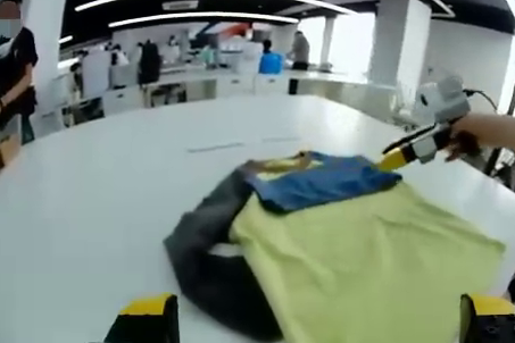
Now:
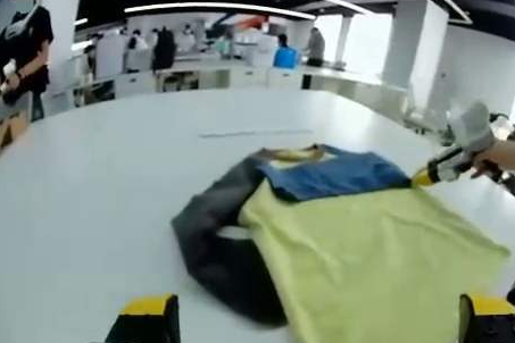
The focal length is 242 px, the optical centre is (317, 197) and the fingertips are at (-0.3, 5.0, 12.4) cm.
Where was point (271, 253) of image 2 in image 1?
[262, 269]
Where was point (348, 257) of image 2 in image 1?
[340, 265]
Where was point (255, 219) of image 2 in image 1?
[245, 235]
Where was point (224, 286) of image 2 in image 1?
[217, 304]
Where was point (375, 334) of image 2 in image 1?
[372, 342]
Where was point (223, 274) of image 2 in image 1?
[216, 293]
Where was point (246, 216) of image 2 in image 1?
[236, 232]
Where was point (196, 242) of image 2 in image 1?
[188, 261]
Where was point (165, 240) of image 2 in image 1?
[158, 260]
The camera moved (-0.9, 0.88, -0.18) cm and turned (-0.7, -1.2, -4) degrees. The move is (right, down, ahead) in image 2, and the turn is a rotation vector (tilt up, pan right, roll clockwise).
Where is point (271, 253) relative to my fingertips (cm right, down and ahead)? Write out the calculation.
Same point in image 1: (262, 269)
Lens distortion: small
Without the rotation = (262, 269) rotated by (0.7, 1.2, 4) degrees = (263, 262)
Parallax in y = 262 - 253 = 9 px, too small to triangulate
Estimated depth ~ 24.3 cm
Right of the camera ~ -4.8 cm
Down from the camera ~ 5.9 cm
Offset = (right, down, depth) - fingertips = (-4.8, 5.9, 24.3) - (-0.3, 5.0, 12.4) = (-4.5, 0.9, 11.9) cm
Would closing now pinch that exact spot? no
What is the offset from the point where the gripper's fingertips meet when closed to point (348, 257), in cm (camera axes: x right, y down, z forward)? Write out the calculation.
Same point in image 1: (340, 265)
Lens distortion: small
Without the rotation = (340, 265) rotated by (0.7, 1.2, 4) degrees = (340, 264)
Parallax in x = 340 - 348 = -8 px, too small to triangulate
Estimated depth ~ 27.9 cm
Right of the camera ~ 3.7 cm
Down from the camera ~ 7.1 cm
Offset = (right, down, depth) - fingertips = (3.7, 7.1, 27.9) - (-0.3, 5.0, 12.4) = (4.0, 2.1, 15.5) cm
Would closing now pinch that exact spot? no
